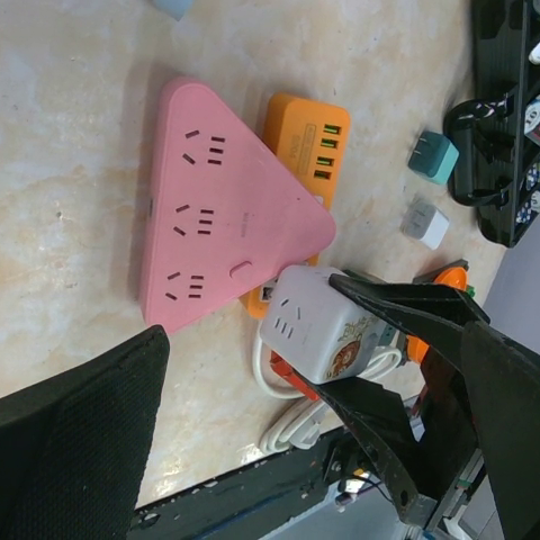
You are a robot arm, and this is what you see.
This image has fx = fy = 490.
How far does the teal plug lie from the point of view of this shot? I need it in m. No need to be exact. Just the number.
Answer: 0.48
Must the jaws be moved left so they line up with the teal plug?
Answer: no
